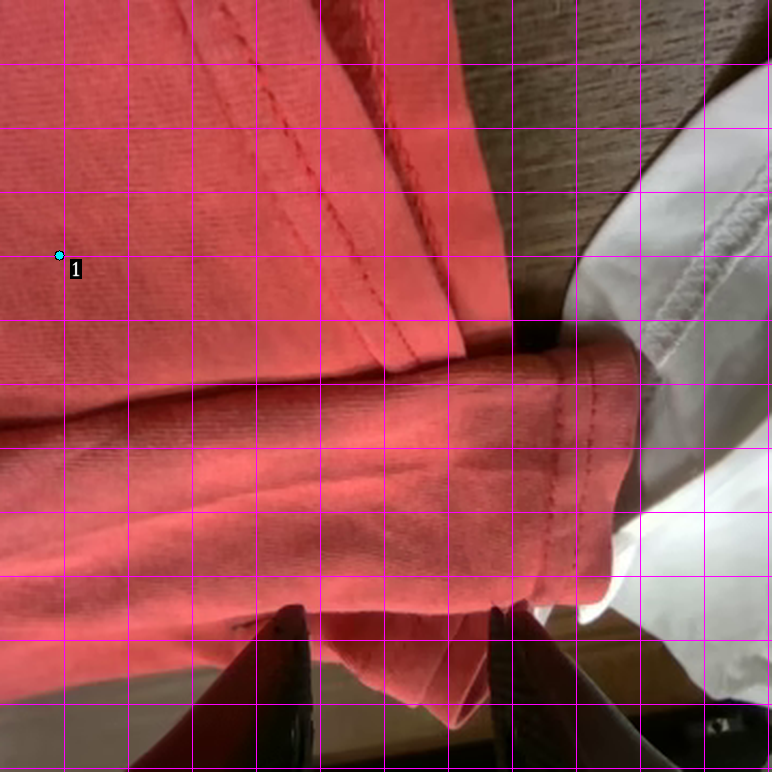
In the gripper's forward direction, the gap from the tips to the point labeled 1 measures 2.7 cm.
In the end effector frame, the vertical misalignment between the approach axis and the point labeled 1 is 4.6 cm up.
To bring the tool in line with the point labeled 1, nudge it left.
